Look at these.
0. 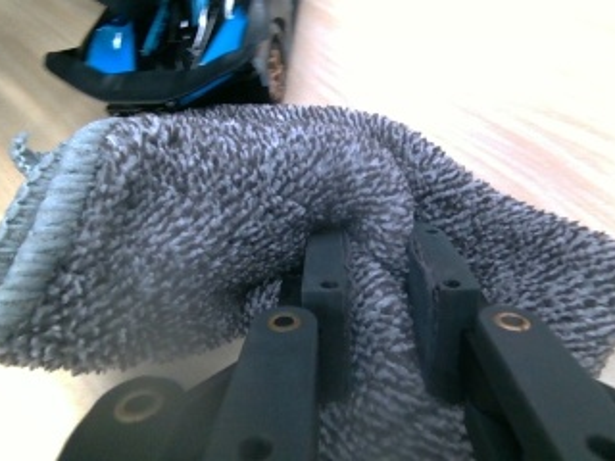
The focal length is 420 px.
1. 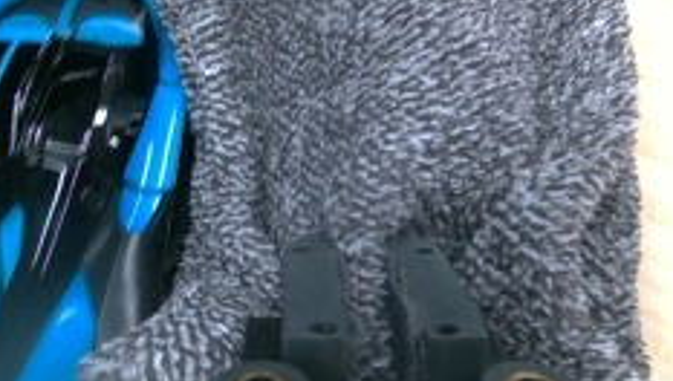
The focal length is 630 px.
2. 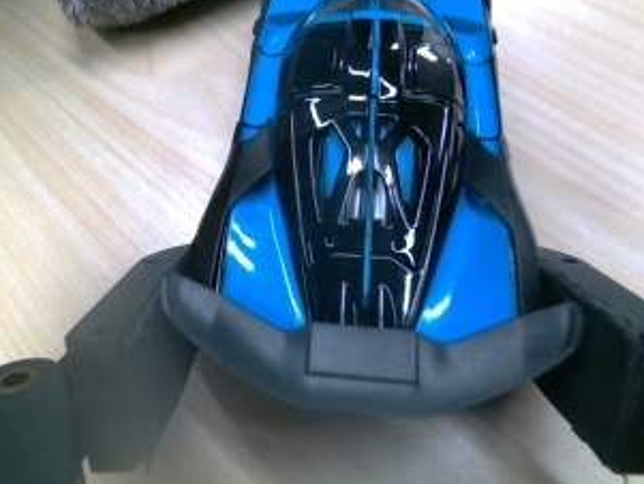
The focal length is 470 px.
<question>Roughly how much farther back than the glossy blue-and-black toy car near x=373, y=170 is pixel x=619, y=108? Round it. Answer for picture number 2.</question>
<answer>6 centimeters</answer>
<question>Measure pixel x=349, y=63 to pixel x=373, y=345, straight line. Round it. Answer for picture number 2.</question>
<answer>6 centimeters</answer>
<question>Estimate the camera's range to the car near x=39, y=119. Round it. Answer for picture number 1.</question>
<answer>11 centimeters</answer>
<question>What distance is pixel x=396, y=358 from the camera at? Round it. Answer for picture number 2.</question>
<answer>6 centimeters</answer>
